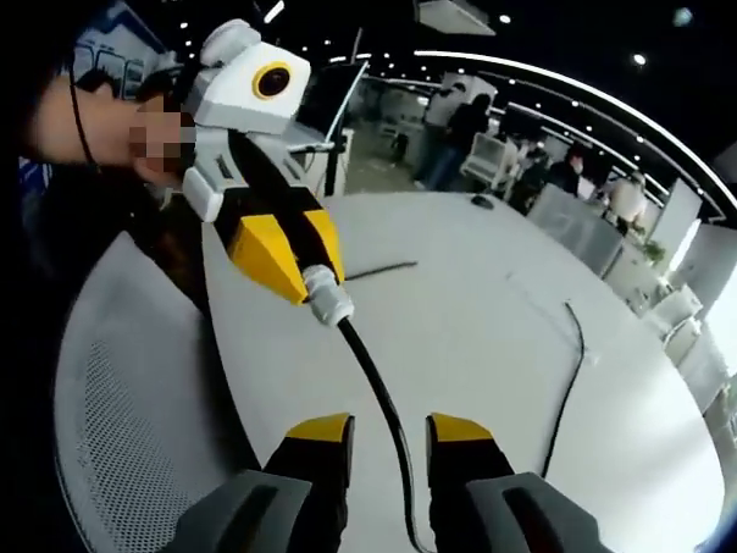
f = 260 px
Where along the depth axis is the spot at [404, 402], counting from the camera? 11.0 inches
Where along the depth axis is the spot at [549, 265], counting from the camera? 26.8 inches
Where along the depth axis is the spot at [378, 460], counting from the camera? 8.6 inches
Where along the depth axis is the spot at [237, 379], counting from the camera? 10.2 inches
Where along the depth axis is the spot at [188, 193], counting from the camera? 3.9 inches
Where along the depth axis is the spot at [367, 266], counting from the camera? 18.7 inches
